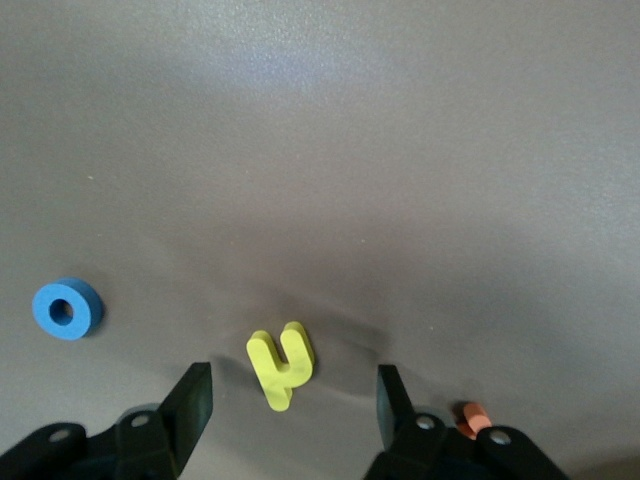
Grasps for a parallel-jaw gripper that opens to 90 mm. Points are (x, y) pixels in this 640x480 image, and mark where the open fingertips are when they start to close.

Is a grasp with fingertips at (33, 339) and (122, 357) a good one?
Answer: No

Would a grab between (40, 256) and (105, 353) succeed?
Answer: Yes

